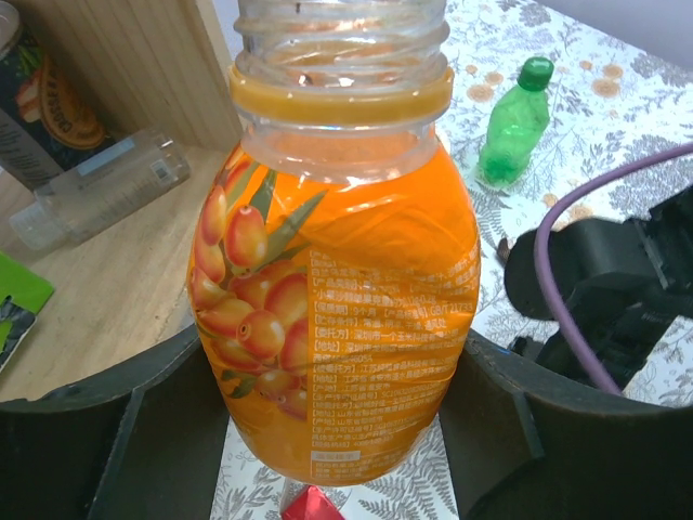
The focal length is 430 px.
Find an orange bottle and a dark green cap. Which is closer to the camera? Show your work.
Orange bottle: pixel (332, 275), depth ≈ 7.7 cm
Dark green cap: pixel (537, 69), depth ≈ 42.0 cm
Comparison: 7.7 < 42.0
Closer: orange bottle
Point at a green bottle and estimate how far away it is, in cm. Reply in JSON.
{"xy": [518, 124], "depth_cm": 46.5}
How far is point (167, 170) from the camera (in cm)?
29.5
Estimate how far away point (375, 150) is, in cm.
7.3
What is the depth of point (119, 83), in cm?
29.1
